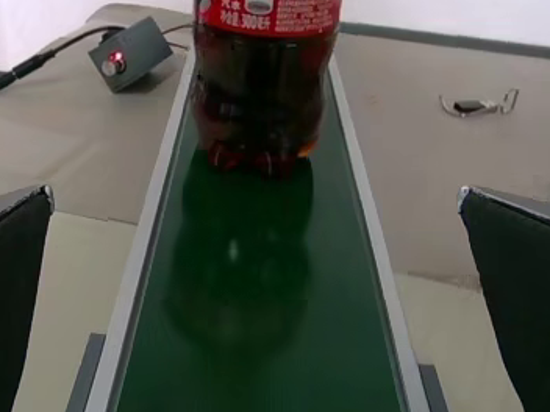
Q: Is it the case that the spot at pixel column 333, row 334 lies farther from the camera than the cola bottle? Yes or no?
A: no
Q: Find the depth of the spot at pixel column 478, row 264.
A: 104 mm
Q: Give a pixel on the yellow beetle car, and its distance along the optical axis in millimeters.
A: The camera can't see the yellow beetle car from here.
